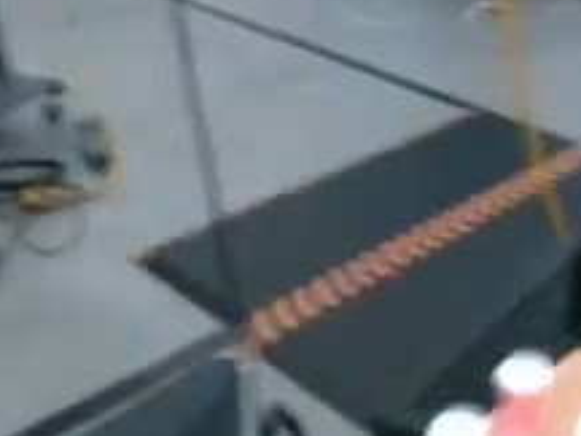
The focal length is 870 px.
Identify the one closer to the camera: the spot at (372,181) or the spot at (278,39).
(1) the spot at (278,39)
(2) the spot at (372,181)
2
Estimate how far from the lens the spot at (324,294) is.
(1) 0.94 m
(2) 0.61 m
(3) 1.44 m
(4) 2.21 m
4
Give me the depth of the spot at (498,173).
(1) 2.77 m
(2) 27.03 m
(3) 5.92 m
(4) 12.65 m
1
Depth reading at the spot at (270,143)?
(1) 4.90 m
(2) 3.06 m
2
Which of the spot at (429,146) or the spot at (95,39) is the shorter distance from the camera?
(1) the spot at (95,39)
(2) the spot at (429,146)
2
